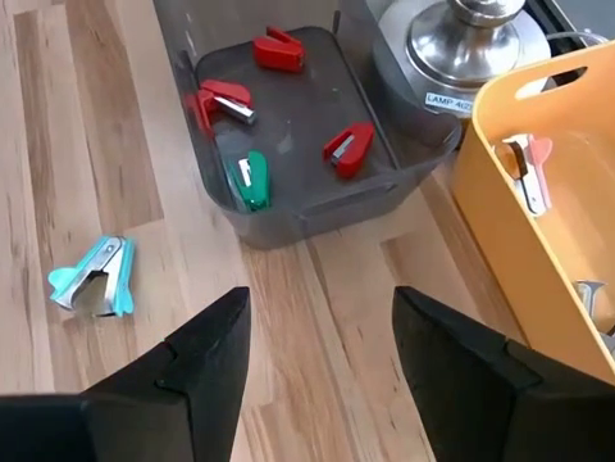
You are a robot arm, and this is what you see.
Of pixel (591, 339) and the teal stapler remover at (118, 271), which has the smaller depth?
Pixel (591, 339).
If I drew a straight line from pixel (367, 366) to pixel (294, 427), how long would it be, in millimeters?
57 millimeters.
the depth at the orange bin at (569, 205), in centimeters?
29.1 centimeters.
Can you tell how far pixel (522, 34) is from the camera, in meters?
0.299 meters.
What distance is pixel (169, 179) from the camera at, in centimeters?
29.7 centimeters.
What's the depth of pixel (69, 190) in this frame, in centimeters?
29.1 centimeters.
